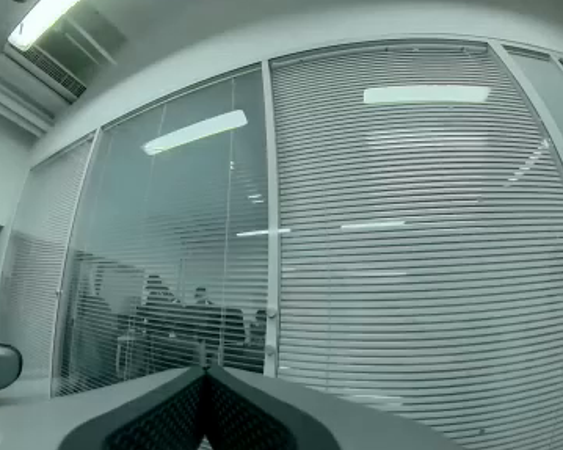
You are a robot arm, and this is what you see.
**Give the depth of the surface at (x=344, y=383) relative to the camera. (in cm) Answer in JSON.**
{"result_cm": 55.9}

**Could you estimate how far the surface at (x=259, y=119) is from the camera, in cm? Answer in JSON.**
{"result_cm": 96.2}

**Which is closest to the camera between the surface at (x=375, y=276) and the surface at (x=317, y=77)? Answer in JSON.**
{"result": "surface at (x=375, y=276)"}

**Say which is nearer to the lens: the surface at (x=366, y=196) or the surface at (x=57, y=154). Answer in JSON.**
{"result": "surface at (x=366, y=196)"}

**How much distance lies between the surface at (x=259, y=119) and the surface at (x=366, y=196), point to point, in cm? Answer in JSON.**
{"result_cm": 53.0}

